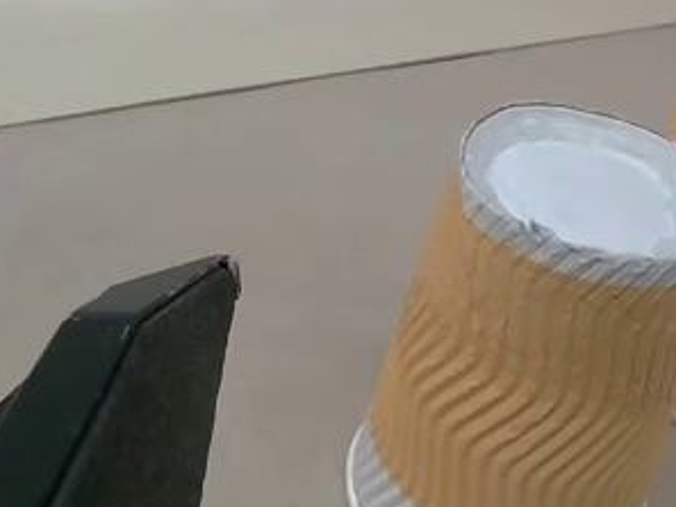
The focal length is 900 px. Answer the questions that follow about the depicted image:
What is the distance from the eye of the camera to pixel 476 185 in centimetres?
15.5

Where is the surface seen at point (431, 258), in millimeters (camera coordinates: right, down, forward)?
(18, 1, 167)

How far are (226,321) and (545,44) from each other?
13.67 inches

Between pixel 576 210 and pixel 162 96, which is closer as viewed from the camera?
pixel 576 210

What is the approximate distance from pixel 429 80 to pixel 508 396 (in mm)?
234

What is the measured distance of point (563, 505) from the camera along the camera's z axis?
170 millimetres

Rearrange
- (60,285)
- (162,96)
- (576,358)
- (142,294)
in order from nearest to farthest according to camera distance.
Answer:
(142,294), (576,358), (60,285), (162,96)

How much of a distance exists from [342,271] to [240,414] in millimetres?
61

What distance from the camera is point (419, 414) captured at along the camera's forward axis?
0.17 meters

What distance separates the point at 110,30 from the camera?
0.37 meters

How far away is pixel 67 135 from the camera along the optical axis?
1.010 ft

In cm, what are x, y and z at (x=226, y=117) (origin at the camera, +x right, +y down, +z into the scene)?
(-3.9, -4.9, 32.8)

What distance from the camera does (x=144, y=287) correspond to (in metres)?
0.09

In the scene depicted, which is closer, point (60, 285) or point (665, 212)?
point (665, 212)

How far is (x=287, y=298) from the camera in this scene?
0.834ft

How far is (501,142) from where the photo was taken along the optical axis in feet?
0.55

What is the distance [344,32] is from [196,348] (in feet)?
1.06

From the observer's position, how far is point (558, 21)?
0.44 m

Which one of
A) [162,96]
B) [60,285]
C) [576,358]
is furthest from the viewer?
[162,96]

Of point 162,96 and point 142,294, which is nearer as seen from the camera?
point 142,294

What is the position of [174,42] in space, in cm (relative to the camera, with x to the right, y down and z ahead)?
(-6.5, -8.6, 37.3)

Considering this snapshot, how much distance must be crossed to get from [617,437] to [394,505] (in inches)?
1.92

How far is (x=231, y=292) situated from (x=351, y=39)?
30.5cm
